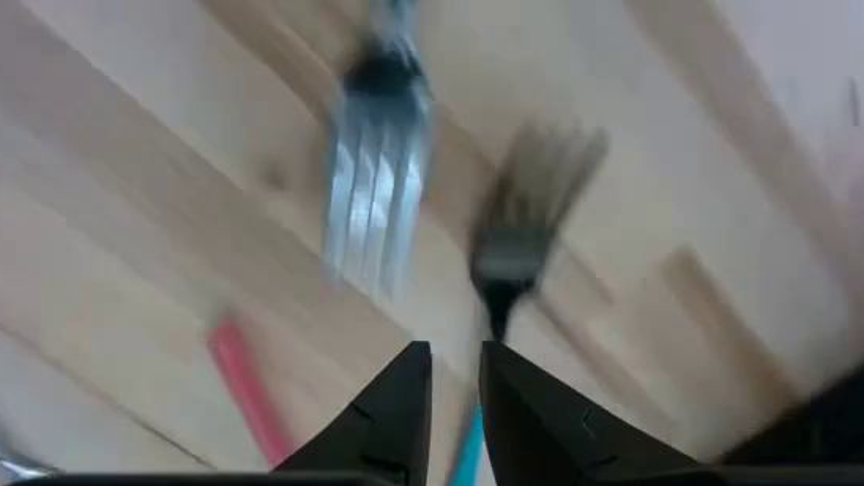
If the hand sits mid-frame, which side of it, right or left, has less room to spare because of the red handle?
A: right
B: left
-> B
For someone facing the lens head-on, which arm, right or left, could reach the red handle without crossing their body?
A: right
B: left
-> A
